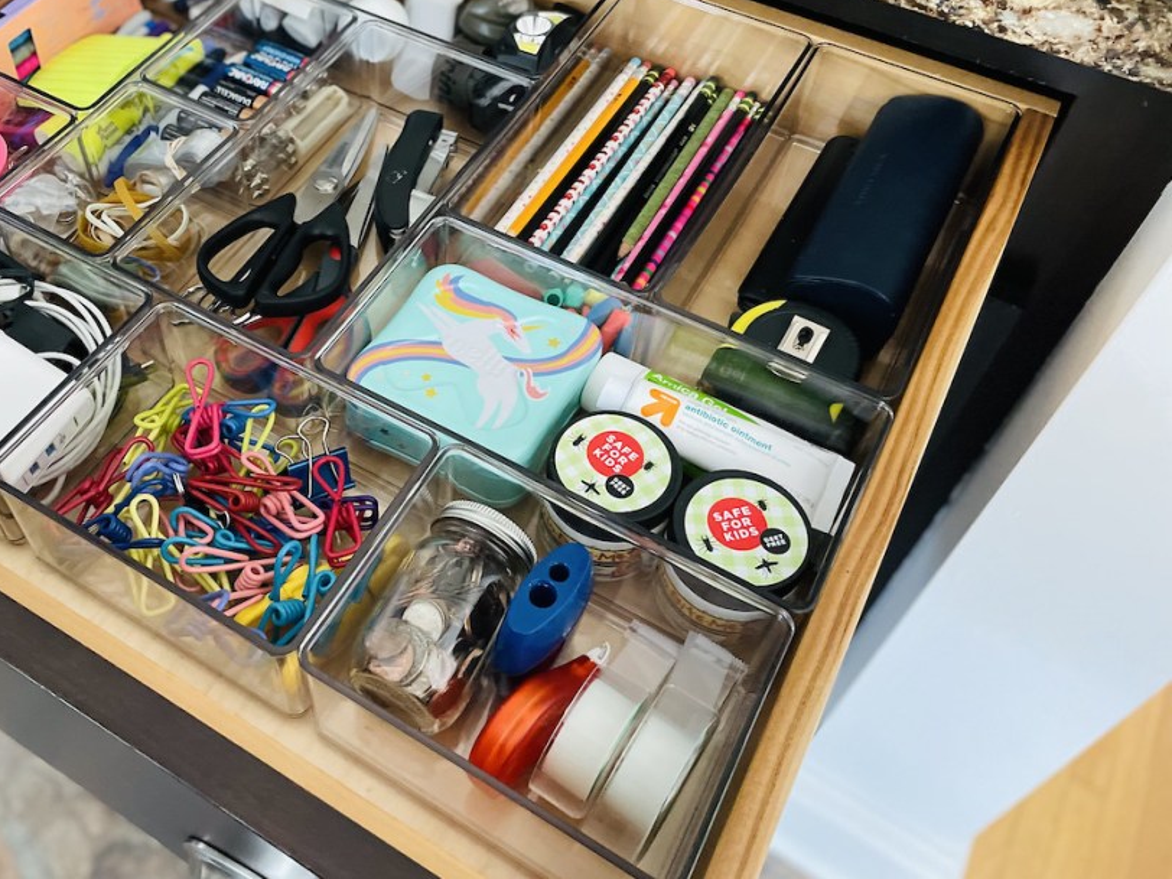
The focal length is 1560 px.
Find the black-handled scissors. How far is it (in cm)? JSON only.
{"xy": [293, 240], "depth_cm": 71.4}
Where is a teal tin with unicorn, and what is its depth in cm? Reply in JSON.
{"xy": [479, 373], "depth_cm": 67.7}
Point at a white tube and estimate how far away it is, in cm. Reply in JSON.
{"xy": [722, 436], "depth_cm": 65.8}
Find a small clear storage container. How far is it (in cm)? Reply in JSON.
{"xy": [644, 348], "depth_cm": 70.3}
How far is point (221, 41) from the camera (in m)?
0.819
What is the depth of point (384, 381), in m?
0.675
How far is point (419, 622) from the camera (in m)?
0.611
